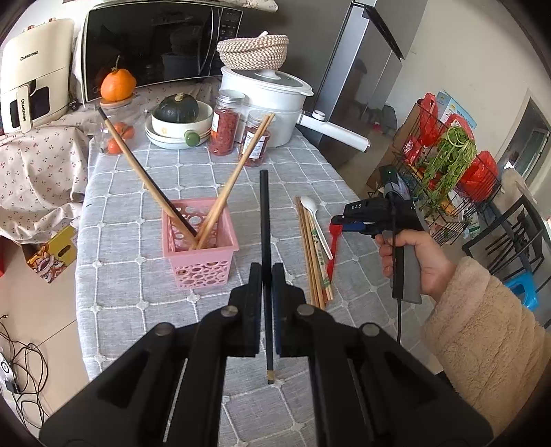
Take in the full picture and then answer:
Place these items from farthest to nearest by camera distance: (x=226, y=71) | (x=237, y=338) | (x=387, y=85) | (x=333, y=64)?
(x=387, y=85) > (x=333, y=64) > (x=226, y=71) > (x=237, y=338)

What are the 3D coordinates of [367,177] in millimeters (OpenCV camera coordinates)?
(658, -252, 1247)

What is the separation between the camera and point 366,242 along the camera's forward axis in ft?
1.310

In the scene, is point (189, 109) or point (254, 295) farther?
point (189, 109)

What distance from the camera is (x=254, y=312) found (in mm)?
78

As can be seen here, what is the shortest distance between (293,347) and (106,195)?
0.402 metres

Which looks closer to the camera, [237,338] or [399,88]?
[237,338]

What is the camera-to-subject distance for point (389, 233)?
26.6cm

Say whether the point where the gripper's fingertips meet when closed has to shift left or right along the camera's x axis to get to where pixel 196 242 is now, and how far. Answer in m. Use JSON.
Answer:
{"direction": "left", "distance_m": 0.084}

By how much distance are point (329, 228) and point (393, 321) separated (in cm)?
21.8

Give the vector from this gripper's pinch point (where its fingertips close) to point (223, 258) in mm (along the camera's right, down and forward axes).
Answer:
(-45, 10, 89)

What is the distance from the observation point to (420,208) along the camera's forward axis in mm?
486

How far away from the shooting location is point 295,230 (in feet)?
1.245

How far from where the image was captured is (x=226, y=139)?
17.39 inches

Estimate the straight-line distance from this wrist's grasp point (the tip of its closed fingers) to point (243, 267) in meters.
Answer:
0.183

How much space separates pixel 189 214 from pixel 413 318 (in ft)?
1.377

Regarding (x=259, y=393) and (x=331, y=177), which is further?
(x=331, y=177)

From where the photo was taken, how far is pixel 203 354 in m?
0.053

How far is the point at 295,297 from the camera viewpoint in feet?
0.284

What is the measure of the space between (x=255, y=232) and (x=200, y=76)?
0.510 metres

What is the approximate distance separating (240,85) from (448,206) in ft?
1.949

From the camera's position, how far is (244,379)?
0.647 feet

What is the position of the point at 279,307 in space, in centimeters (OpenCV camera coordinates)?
(0.5, 3.7, 8.0)

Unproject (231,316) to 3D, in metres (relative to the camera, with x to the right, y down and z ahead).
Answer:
(-0.013, 0.038, 0.074)

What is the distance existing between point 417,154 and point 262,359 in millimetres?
641

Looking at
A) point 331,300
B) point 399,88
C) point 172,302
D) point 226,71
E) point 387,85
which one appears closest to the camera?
point 172,302

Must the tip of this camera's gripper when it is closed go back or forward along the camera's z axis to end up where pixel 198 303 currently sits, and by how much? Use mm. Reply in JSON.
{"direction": "forward", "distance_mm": 121}
